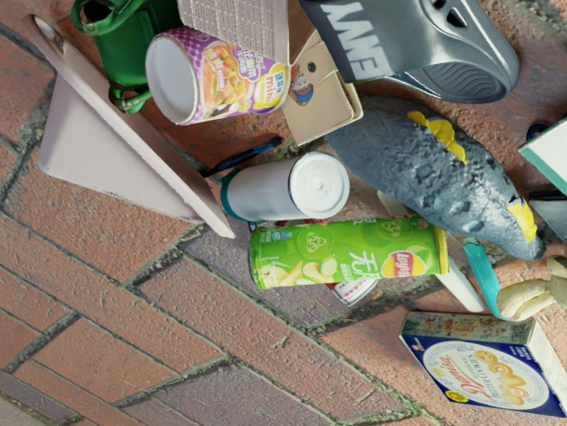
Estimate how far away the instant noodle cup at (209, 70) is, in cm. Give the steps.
Opposite edges: (145, 73), (290, 74)
True size parallel to the image plane ≈ 13.4 cm
Size in the image = sqrt((290 - 145)^2 + (74 - 73)^2) = 145 px
Focal length ≈ 850 px
Distance from the camera = focal length * true size / size in the image = 850 * 13.4 / 145 = 78.6 cm
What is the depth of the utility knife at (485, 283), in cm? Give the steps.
Opposite edges: (468, 238), (503, 318)
True size parallel to the image plane ≈ 10.3 cm
Size in the image = sqrt((503 - 468)^2 + (318 - 238)^2) = 87 px
Distance from the camera = focal length * true size / size in the image = 850 * 10.3 / 87 = 100.6 cm
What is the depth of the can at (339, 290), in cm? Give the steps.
Opposite edges: (280, 221), (353, 305)
True size parallel to the image plane ≈ 13.3 cm
Size in the image = sqrt((353 - 280)^2 + (305 - 221)^2) = 111 px
Distance from the camera = focal length * true size / size in the image = 850 * 13.3 / 111 = 101.8 cm
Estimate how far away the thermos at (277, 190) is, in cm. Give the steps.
Opposite edges: (220, 189), (350, 184)
True size parallel to the image plane ≈ 14.3 cm
Size in the image = sqrt((350 - 220)^2 + (189 - 184)^2) = 130 px
Distance from the camera = focal length * true size / size in the image = 850 * 14.3 / 130 = 93.5 cm
